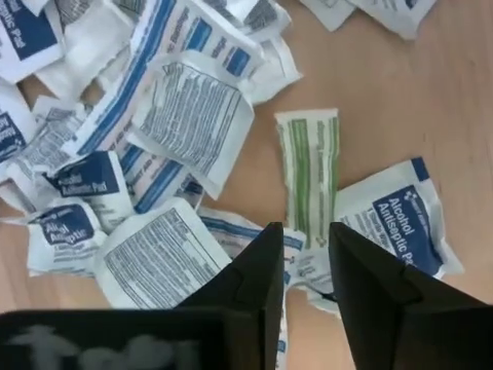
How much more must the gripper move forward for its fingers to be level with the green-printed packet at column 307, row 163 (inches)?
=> 1.4 in
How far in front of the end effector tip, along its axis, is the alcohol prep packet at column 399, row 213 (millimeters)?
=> 26 mm
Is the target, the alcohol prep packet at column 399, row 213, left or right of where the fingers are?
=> right
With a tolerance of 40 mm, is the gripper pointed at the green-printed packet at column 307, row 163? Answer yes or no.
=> yes
